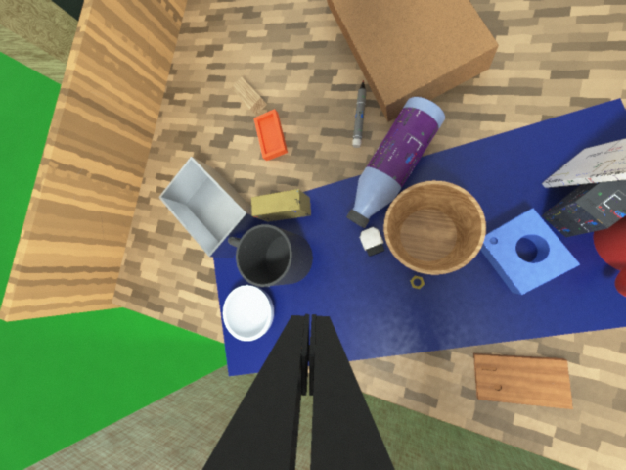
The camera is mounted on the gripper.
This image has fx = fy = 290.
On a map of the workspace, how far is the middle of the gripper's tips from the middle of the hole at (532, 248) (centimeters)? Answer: 18.5 cm
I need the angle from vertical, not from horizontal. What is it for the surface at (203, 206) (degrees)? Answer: 90 degrees
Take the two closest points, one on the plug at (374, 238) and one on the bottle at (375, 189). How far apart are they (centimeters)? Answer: 0.6 cm
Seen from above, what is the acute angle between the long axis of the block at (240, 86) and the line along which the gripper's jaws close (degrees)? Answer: 49 degrees
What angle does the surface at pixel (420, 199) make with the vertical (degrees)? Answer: 11 degrees
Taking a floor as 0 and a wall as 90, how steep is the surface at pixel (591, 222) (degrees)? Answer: 89 degrees
